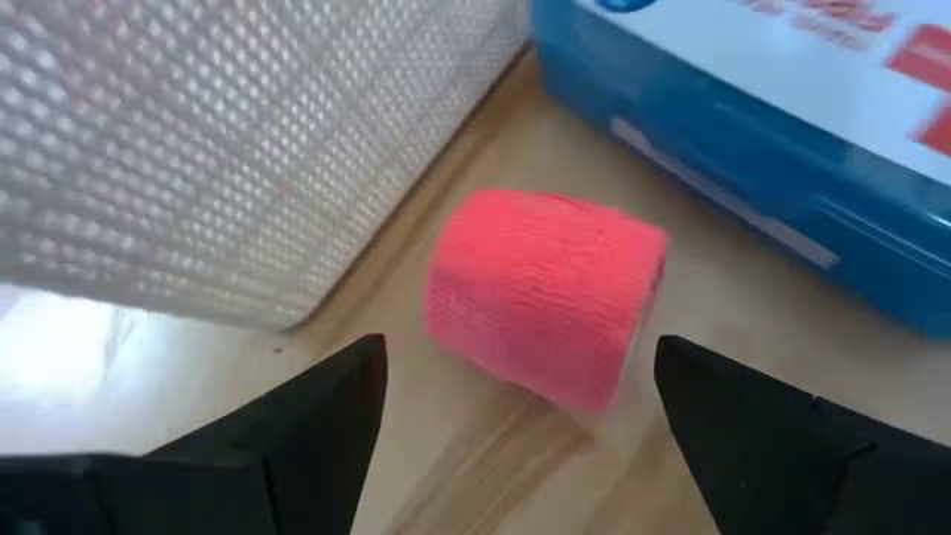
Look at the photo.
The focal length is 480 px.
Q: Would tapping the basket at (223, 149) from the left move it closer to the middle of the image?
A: yes
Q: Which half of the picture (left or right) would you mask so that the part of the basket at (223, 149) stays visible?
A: right
